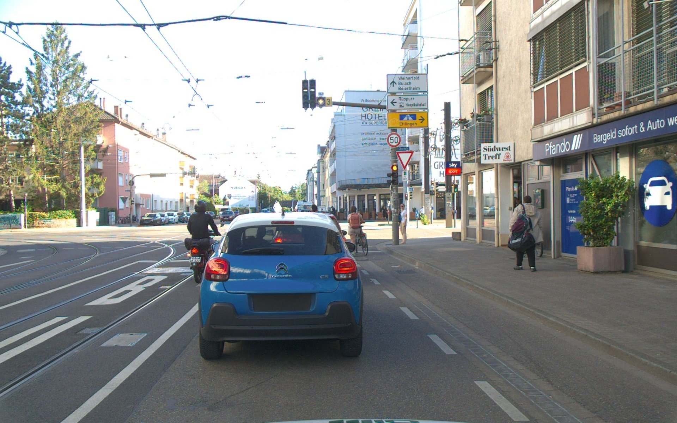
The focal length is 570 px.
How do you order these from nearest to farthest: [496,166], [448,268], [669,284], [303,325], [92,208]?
[303,325], [669,284], [448,268], [496,166], [92,208]

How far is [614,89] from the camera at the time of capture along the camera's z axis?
438 inches

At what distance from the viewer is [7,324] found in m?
7.92

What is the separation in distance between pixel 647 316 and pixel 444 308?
2.91 m

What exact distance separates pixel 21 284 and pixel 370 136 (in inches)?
2517

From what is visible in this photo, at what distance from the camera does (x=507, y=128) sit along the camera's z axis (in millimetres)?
18119

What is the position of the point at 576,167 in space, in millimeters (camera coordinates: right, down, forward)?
(6045, -1004, 14800)

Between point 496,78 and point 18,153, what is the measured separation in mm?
51045

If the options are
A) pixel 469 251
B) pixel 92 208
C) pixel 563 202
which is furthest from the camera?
pixel 92 208

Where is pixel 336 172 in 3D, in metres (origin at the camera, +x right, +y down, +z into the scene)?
(-0.96, -4.47, 74.09)

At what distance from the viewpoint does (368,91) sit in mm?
74261

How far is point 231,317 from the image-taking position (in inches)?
216

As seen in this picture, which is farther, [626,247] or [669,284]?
[626,247]

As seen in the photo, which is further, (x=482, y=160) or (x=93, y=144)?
(x=93, y=144)

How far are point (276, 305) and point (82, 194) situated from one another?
5953cm

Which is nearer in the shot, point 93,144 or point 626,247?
point 626,247

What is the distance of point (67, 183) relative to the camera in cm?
6375

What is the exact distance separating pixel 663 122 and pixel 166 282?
9.90 meters

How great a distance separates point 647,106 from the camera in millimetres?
9988

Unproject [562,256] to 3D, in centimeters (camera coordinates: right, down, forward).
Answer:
(561, 119, 1461)

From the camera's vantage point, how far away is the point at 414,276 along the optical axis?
43.9 ft

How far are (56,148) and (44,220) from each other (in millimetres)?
14229

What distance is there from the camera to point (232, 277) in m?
5.58
